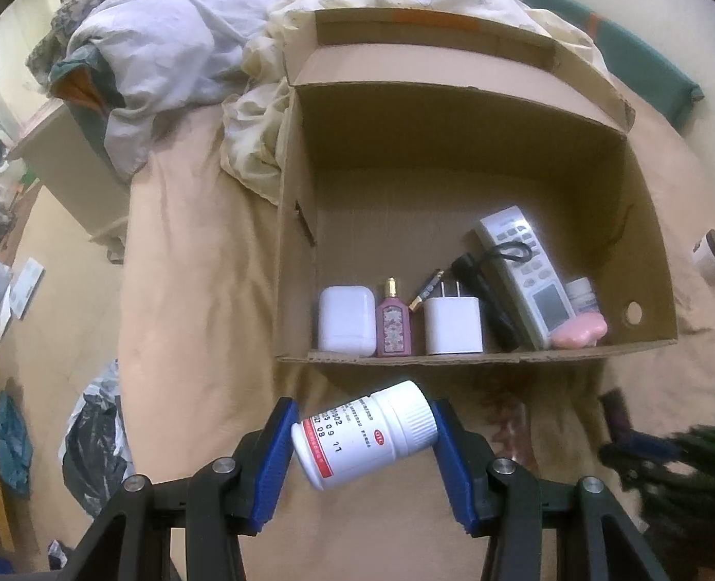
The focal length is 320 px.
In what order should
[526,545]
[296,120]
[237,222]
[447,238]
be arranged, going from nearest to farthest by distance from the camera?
[526,545]
[296,120]
[447,238]
[237,222]

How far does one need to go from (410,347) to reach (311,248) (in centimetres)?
11.0

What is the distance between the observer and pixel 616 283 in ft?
0.732

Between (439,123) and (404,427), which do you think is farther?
(439,123)

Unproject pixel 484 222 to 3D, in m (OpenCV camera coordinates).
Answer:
(0.106, -0.059, 0.249)

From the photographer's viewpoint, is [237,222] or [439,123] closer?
[439,123]

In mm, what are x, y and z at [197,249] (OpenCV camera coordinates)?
(-157, -43, 283)

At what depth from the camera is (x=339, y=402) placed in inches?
8.62

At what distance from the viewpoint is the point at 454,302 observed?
22.8cm

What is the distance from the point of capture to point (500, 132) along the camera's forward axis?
0.223 m

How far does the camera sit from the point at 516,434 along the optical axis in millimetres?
204

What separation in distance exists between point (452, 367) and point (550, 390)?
0.091m

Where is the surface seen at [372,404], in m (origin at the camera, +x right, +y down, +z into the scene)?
(0.005, 0.038, 0.101)

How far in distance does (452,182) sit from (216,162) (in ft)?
0.898

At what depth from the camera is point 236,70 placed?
0.408 meters

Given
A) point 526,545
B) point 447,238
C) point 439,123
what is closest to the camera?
point 526,545

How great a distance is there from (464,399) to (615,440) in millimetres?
124

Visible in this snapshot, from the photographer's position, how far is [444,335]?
0.726 ft

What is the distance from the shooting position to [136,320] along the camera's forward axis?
0.253 metres

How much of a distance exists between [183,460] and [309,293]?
168mm

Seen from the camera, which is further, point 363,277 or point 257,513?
point 363,277

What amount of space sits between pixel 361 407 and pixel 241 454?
0.042m

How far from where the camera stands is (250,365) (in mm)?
231
